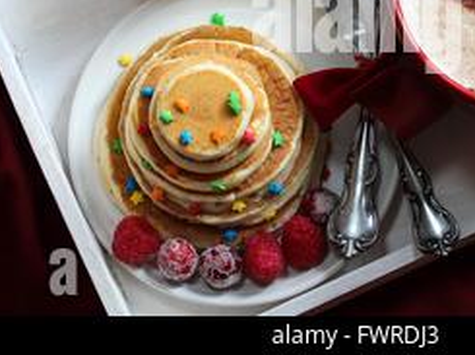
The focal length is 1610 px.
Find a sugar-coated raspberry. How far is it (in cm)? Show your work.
Position in the image: (262, 258)
Edges: (260, 233), (266, 284)
Size in pixels = √((266 − 260)² + (284 − 233)²) = 51 px
Physical size ≈ 2.2 cm
Depth = focal length × physical size / size in pixels = 1610 × 2.2 / 51 = 69.5 cm
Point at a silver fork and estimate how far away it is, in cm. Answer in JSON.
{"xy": [411, 171], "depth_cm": 69.8}
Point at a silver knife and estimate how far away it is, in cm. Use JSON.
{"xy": [365, 142], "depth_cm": 70.1}
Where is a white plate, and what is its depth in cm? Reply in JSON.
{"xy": [142, 37], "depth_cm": 72.6}
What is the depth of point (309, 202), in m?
0.71
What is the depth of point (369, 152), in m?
0.70
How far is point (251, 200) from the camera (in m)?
0.70
